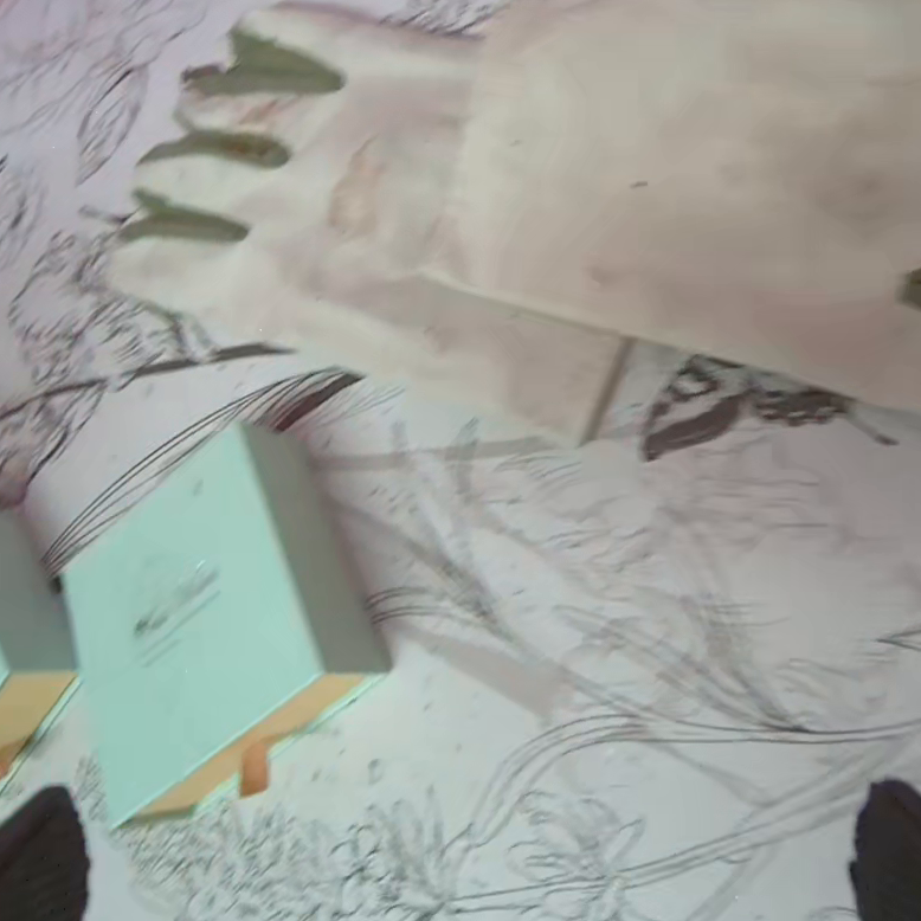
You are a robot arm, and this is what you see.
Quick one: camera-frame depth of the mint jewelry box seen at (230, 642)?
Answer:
~25.0 cm
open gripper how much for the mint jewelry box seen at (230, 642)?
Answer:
~9.8 cm
